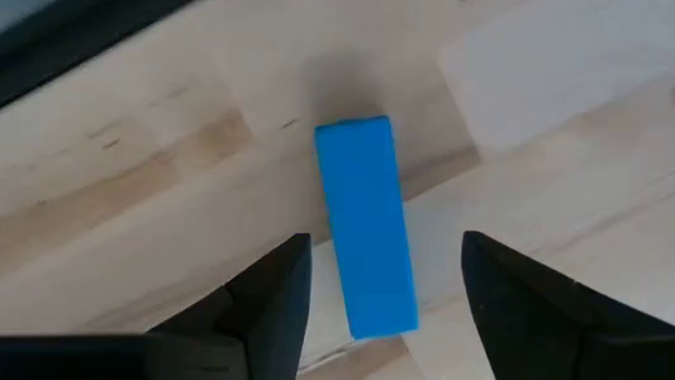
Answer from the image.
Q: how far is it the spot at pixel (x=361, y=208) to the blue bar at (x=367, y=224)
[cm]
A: 0.6 centimeters
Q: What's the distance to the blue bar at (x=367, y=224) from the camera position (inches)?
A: 5.4 inches
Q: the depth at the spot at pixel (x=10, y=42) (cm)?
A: 14.1 centimeters
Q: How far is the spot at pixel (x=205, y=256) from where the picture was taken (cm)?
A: 15.5 centimeters
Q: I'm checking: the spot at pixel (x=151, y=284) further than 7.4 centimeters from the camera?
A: yes
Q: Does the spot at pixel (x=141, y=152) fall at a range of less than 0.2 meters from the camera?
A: yes
